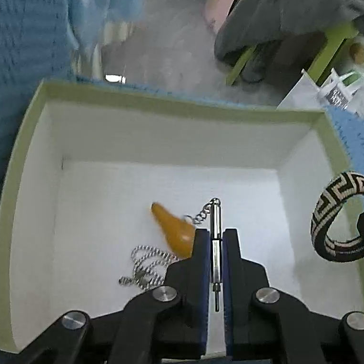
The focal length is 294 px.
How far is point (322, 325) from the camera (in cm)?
6.8
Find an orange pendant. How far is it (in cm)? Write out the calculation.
Location: (172, 226)
Opposite edges: (163, 234), (189, 221)
Apparent span = sqrt((189 - 163)**2 + (234 - 221)**2) = 29 px
Actual span ~ 2.5 cm
Depth = focal length * actual span / apparent span = 294 * 2.5 / 29 = 25.3 cm
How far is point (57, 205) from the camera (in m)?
0.24
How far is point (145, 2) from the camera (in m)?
1.18
